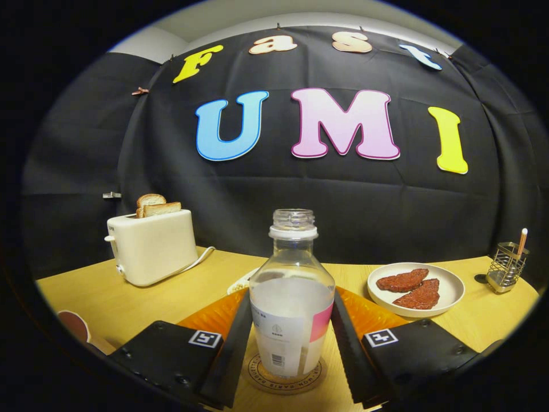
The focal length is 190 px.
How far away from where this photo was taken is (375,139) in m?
0.479

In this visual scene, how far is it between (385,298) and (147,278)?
1.543 feet

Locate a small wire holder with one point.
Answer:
[506, 267]

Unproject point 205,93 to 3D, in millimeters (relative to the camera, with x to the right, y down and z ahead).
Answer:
(-324, -573, 650)

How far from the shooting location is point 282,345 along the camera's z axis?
0.307 ft

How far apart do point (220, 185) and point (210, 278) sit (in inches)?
15.29

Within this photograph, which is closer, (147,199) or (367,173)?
(147,199)

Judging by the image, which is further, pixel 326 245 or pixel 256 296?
pixel 326 245

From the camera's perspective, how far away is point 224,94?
0.621 m

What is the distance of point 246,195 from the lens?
622mm

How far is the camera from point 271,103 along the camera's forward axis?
56.8 cm

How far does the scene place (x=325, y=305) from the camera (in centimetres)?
9.8

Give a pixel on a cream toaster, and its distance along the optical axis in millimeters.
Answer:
(152, 246), 334 millimeters

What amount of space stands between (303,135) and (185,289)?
0.572 m

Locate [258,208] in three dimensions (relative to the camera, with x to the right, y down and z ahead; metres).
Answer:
(-0.052, 0.009, 0.613)

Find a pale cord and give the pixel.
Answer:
[200,258]

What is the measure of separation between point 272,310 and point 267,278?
0.078 ft

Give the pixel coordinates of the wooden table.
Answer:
(112,300)

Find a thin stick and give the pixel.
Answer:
(521,241)

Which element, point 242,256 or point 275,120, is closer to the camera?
point 242,256

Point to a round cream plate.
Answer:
(453, 289)

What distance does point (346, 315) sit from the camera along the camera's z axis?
8.9cm

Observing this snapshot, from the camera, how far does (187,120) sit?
68.4 centimetres
